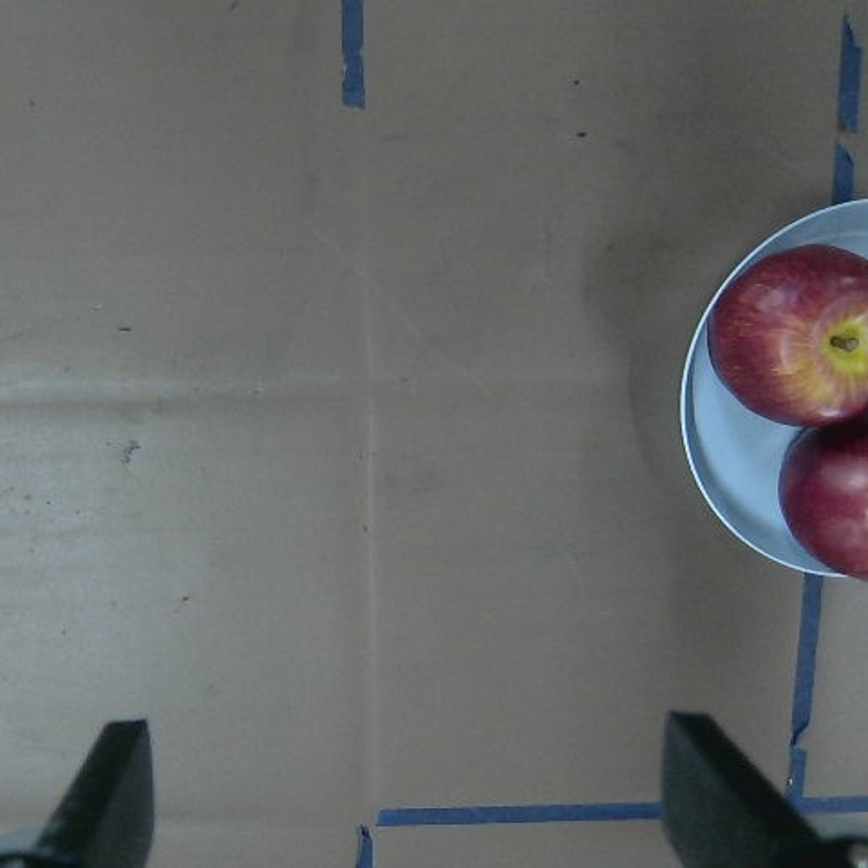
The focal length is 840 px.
Question: What direction, left or right, puts the gripper in line with the plate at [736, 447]? Reply in plain English.
Answer: To reach the plate, the hand has to go right.

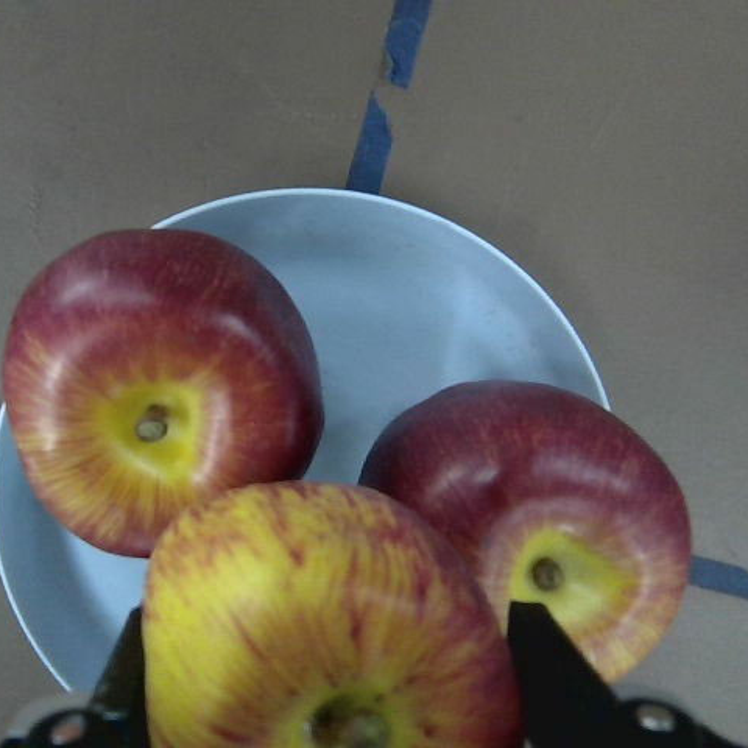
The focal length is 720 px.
Question: What direction, left or right, puts the gripper in line with the apple at [162, 377]? Reply in plain English.
Answer: To reach the apple at [162, 377], the hand has to go left.

